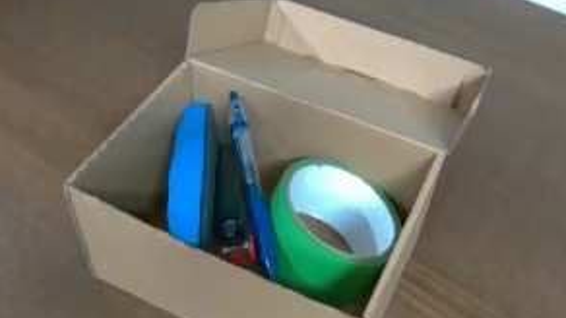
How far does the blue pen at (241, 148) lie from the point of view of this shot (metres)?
0.423

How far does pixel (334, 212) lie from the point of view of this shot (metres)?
0.448

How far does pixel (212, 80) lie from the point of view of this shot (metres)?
0.448

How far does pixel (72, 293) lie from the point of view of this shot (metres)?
0.431

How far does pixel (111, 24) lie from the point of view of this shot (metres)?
0.639

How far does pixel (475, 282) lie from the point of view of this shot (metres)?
0.449

